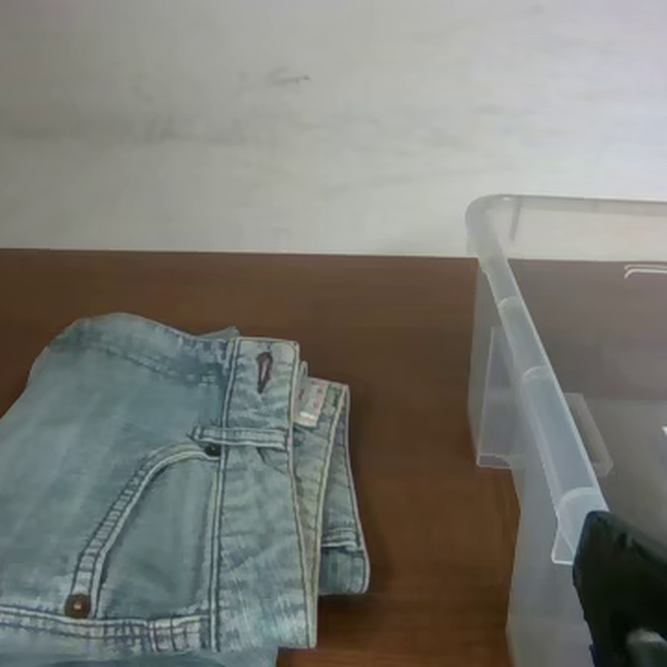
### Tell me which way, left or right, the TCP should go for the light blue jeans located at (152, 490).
left

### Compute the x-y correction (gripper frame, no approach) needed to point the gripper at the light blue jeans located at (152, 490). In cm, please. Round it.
left 7 centimeters, then down 13 centimeters

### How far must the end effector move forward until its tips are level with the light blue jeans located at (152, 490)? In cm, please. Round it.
~16 centimeters

